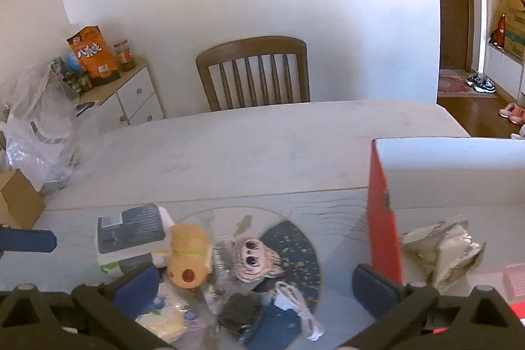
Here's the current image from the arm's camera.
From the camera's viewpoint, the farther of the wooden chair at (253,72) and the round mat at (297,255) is the wooden chair.
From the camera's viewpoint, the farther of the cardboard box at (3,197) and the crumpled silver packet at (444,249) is the cardboard box.
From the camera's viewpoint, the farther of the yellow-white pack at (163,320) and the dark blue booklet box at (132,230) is the dark blue booklet box.
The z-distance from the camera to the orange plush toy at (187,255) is 31.3 cm.
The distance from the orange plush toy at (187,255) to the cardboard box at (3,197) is 41.5 cm.
